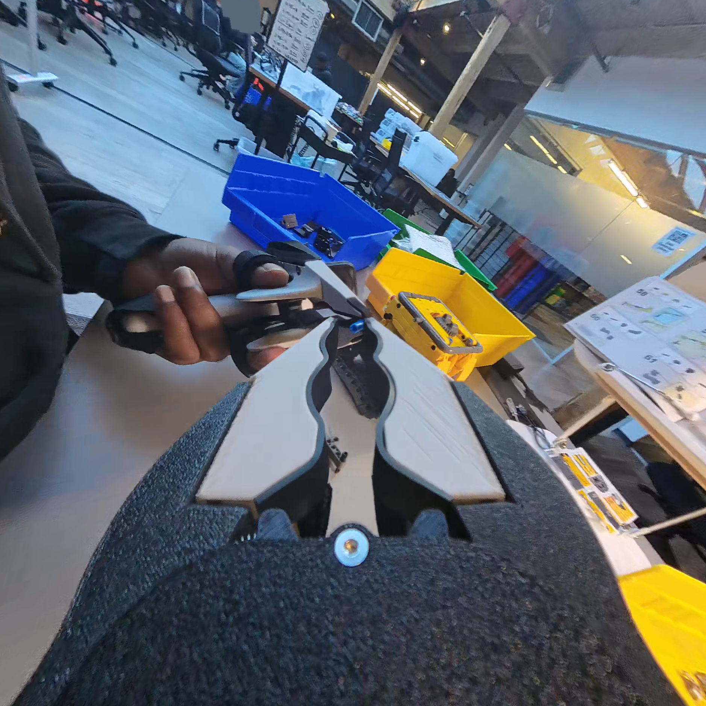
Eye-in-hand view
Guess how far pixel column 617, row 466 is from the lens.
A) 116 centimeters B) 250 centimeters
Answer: B
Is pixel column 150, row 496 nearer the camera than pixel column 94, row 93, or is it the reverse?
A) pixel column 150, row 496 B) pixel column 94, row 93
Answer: A
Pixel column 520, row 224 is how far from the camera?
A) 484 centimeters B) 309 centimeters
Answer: A
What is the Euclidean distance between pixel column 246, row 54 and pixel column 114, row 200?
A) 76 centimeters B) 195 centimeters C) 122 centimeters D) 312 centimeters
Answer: D
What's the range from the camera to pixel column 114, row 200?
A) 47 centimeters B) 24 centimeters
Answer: B
